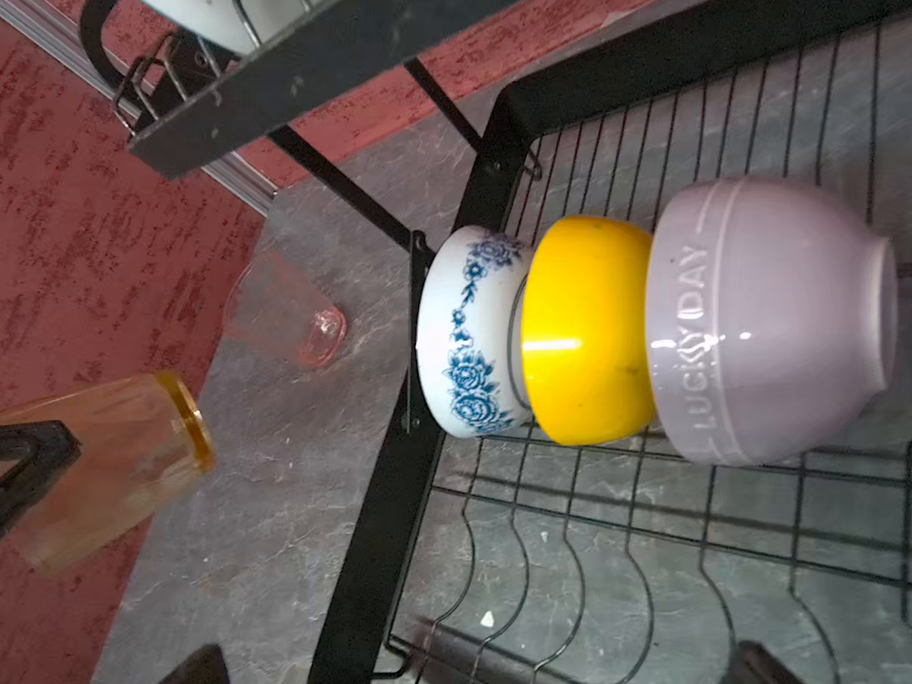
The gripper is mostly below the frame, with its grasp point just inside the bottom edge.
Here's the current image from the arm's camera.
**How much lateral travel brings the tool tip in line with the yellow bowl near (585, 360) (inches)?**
2.1 inches to the right.

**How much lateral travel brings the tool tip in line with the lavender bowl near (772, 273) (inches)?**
4.0 inches to the right.

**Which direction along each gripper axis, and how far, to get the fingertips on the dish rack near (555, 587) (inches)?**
2.1 inches to the right; 5.5 inches down; 5.9 inches forward.

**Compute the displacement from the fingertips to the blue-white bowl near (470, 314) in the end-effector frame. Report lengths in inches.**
0.1 inches to the right; 0.2 inches up; 7.0 inches forward.

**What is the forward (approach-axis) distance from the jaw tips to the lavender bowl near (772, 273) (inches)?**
About 4.0 inches.

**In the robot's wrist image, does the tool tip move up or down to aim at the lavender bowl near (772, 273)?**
Up.

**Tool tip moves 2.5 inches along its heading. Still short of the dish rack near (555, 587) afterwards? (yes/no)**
Yes.

